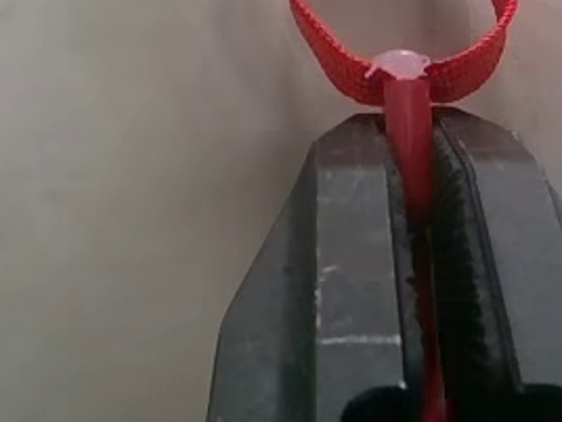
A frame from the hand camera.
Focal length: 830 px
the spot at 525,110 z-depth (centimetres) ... 10
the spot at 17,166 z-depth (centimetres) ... 11
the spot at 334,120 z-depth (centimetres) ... 11
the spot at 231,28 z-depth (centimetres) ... 12
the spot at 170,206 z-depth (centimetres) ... 11
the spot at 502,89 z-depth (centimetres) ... 11
